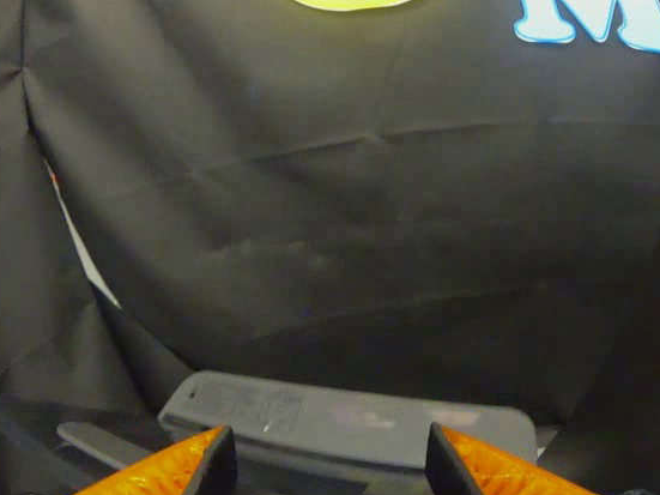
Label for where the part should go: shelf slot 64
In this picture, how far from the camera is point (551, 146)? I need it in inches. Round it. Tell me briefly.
That's 17 inches.

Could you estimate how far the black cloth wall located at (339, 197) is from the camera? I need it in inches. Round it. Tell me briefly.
I'd say 20 inches.

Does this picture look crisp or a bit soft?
A bit soft

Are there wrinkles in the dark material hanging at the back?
Yes, there are

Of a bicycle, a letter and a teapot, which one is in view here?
Letter

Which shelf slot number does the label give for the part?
Slot 64

